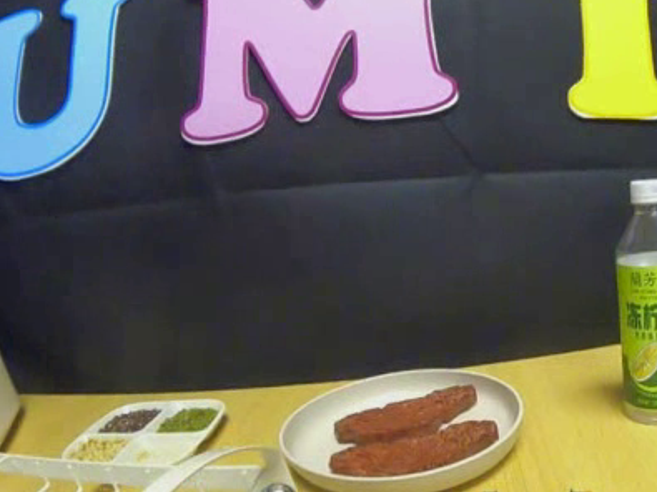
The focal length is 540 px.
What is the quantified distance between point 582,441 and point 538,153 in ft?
1.385

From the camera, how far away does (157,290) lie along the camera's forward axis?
0.714 metres

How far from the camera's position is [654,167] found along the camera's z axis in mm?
614

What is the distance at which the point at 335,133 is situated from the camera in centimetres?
66.5

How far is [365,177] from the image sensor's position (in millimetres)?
663

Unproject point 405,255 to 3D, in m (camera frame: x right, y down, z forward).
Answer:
(0.093, 0.013, 0.663)

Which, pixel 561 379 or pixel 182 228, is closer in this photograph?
pixel 561 379

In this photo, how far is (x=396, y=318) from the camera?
2.199ft

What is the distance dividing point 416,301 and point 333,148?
23.9 cm

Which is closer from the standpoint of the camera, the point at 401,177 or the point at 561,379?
the point at 561,379

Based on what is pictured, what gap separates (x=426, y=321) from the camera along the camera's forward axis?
26.22 inches

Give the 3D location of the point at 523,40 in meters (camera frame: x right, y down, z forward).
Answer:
(0.226, -0.307, 0.623)

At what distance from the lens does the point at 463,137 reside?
0.643 metres

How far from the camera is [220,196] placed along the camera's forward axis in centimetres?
69.1

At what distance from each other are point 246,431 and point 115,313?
1.057ft

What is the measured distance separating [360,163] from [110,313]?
1.372 feet

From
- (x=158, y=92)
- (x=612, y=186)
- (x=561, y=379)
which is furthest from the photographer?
(x=158, y=92)

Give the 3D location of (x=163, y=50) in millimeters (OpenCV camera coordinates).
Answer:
(-251, -297, 689)

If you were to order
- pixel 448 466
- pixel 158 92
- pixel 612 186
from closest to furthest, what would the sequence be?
pixel 448 466
pixel 612 186
pixel 158 92

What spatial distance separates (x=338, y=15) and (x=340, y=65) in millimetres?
80

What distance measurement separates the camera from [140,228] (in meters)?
0.710

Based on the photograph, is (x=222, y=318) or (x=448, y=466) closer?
(x=448, y=466)

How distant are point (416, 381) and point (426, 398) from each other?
0.043 metres
